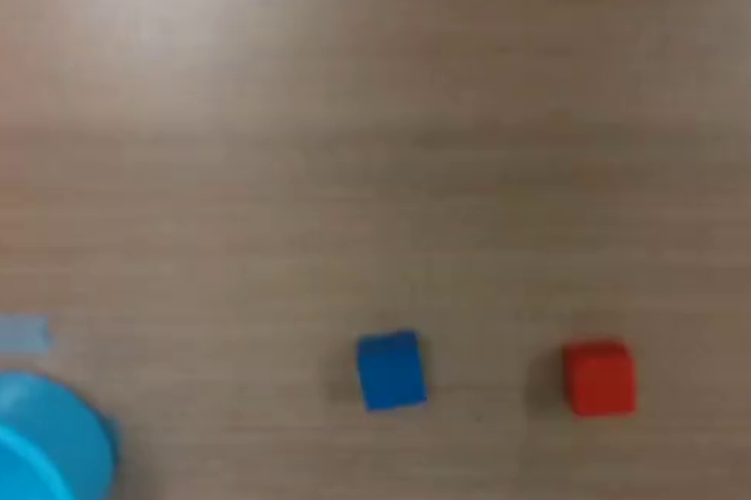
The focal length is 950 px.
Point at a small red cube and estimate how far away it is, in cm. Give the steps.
Position in the image: (600, 369)
Edges: (599, 341), (599, 415)
Span in the image = 415 - 341 = 74 px
True span ≈ 3.2 cm
Distance = focal length · true span / span in the image = 950 · 3.2 / 74 = 41.1 cm
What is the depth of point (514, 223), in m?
0.40
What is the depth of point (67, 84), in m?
0.39
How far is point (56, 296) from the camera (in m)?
0.41
